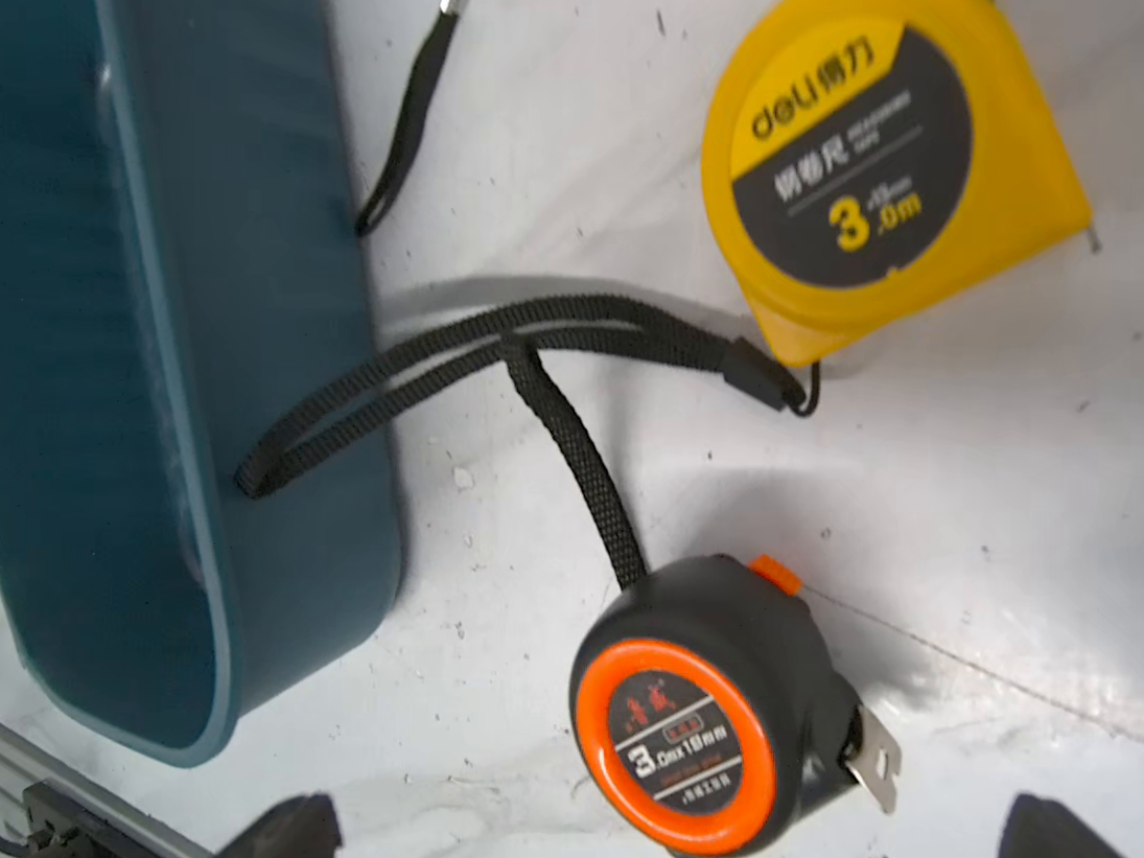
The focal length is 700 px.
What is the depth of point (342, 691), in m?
0.266
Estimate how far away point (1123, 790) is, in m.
0.132
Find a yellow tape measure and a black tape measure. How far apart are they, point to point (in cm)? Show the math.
Yellow tape measure: at (887, 168), depth ≈ 11.4 cm
Black tape measure: at (727, 731), depth ≈ 12.9 cm
Gap in the image plane ≈ 9.4 cm
Depth gap = 12.9 − 11.4 = 1.5 cm
Total distance = √(gap in the image plane² + depth gap²) = √(9.4² + 1.5²) = 9.5 cm
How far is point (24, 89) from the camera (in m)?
0.259
